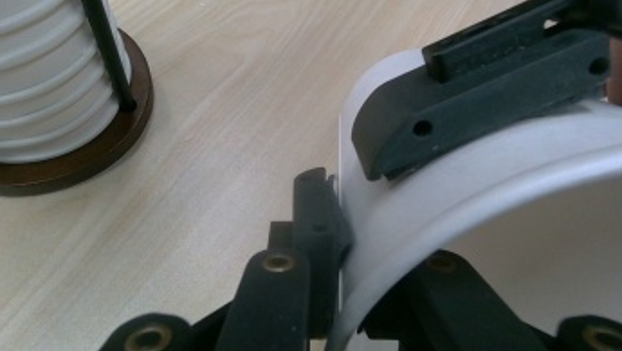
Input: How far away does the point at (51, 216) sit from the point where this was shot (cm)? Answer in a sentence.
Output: It's about 16.7 cm away.
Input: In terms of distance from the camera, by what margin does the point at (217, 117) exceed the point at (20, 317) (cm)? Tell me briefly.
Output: Roughly 5.9 cm.
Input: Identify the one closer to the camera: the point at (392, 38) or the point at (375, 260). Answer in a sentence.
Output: The point at (375, 260) is nearer the lens.
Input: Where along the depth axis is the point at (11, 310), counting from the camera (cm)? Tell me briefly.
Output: Close to 14.9 cm.
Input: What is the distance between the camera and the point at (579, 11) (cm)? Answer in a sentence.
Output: It's about 7.8 cm away.
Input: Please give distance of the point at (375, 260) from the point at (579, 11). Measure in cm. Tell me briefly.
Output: Roughly 6.3 cm in a straight line.
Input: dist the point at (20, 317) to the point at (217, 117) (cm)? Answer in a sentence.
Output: My estimate is 12.2 cm.
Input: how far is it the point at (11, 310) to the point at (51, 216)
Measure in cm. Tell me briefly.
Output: Around 4.0 cm.
